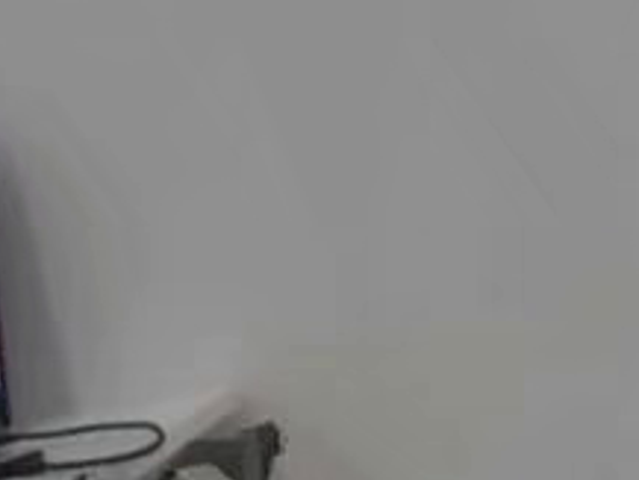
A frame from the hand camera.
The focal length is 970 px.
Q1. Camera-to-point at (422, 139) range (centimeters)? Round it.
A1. 72 centimetres

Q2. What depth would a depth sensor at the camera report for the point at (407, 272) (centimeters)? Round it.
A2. 73 centimetres

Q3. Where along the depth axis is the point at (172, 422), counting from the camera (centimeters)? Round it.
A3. 70 centimetres

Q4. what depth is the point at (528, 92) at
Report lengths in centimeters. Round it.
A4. 69 centimetres

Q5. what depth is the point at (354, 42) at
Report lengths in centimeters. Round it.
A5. 73 centimetres

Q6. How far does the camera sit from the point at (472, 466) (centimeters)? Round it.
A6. 72 centimetres

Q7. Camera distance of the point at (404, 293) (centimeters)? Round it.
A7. 73 centimetres

